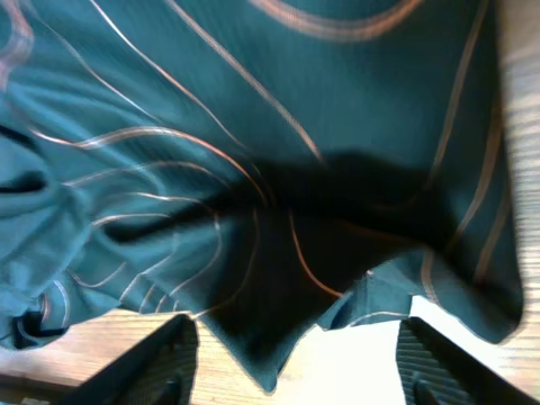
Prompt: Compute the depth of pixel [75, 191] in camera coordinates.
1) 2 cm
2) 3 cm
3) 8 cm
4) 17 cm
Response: 4

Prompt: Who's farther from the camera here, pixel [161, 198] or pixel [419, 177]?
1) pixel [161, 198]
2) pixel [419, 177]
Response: 1

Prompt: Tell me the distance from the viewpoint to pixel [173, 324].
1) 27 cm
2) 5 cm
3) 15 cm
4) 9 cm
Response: 4

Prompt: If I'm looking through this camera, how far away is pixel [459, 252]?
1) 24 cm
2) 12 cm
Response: 2

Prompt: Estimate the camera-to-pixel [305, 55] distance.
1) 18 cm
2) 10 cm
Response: 2

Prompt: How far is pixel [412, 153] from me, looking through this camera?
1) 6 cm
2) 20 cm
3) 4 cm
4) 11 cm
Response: 4

